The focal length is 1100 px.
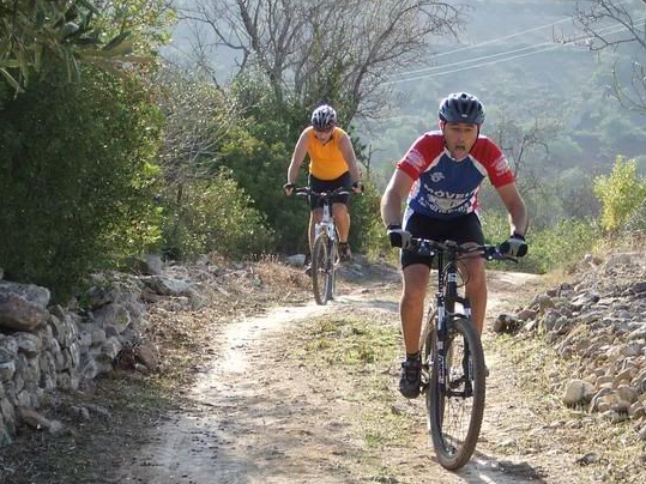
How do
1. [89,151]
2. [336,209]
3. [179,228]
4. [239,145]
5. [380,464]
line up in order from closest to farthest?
[380,464] → [89,151] → [336,209] → [179,228] → [239,145]

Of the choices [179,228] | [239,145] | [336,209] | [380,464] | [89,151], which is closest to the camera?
[380,464]

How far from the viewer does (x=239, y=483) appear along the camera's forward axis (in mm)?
6395

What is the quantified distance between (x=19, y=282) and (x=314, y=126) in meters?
5.16

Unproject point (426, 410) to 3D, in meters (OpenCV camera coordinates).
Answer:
(0.76, 1.24, 8.08)

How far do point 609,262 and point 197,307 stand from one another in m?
6.32

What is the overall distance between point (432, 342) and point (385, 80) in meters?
26.1

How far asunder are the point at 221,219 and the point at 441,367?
13550mm

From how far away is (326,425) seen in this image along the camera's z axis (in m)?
7.69

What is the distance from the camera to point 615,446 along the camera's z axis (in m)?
6.97

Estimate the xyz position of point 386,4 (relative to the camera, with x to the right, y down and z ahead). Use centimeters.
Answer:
(178, -666, 3069)

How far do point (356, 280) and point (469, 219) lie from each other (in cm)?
1303

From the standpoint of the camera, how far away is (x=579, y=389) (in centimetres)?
807

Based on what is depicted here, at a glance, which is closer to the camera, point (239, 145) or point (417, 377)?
point (417, 377)

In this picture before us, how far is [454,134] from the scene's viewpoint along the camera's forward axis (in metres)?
6.80

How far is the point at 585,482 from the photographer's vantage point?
638 cm

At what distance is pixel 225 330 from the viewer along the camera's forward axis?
39.8 ft

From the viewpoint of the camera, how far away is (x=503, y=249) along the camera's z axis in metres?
6.44

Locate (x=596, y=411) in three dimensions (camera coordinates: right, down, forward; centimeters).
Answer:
(193, 120, 777)

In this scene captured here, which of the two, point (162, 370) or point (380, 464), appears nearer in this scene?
point (380, 464)

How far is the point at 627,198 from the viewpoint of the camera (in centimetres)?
3180

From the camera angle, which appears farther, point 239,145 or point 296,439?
point 239,145

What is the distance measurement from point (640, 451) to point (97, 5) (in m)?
7.39
